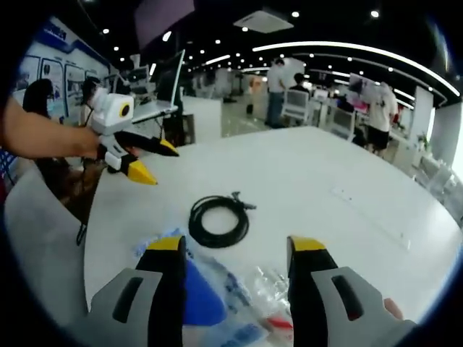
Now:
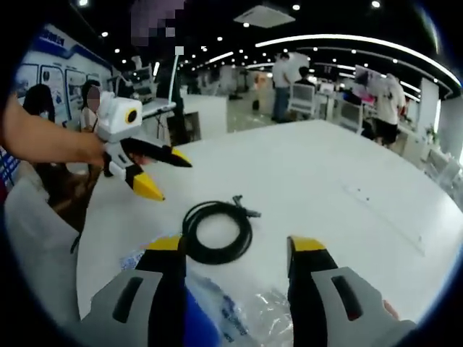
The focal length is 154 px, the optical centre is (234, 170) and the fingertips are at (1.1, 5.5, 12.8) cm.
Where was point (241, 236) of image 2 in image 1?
[239, 225]
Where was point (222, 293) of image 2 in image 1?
[225, 270]
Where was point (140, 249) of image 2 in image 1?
[149, 237]
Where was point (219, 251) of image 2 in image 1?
[221, 237]
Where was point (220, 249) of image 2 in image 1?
[222, 234]
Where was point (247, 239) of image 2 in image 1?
[245, 228]
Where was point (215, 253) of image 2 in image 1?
[217, 239]
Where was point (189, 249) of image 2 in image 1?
[195, 235]
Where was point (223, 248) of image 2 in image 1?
[225, 234]
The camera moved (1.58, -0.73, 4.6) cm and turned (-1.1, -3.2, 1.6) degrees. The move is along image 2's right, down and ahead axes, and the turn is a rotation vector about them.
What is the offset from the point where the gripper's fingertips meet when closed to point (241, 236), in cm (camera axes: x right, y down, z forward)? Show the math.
In image 1: (239, 225)
Lens distortion: too large to triangulate
Estimated depth ≈ 20.5 cm
Right of the camera ≈ 0.9 cm
Down from the camera ≈ 9.3 cm
Offset = (right, down, depth) − fingertips = (0.9, 9.3, 20.5) − (1.1, 5.5, 12.8) = (-0.2, 3.8, 7.7) cm
If I closed now, would that point be between the fingertips? no
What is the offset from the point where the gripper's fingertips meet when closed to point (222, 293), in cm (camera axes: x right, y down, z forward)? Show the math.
In image 1: (225, 270)
Lens distortion: too large to triangulate
Estimated depth ≈ 13.5 cm
Right of the camera ≈ -1.4 cm
Down from the camera ≈ 14.1 cm
Offset = (right, down, depth) − fingertips = (-1.4, 14.1, 13.5) − (1.1, 5.5, 12.8) = (-2.5, 8.6, 0.7) cm
If I closed now, would that point be between the fingertips? no
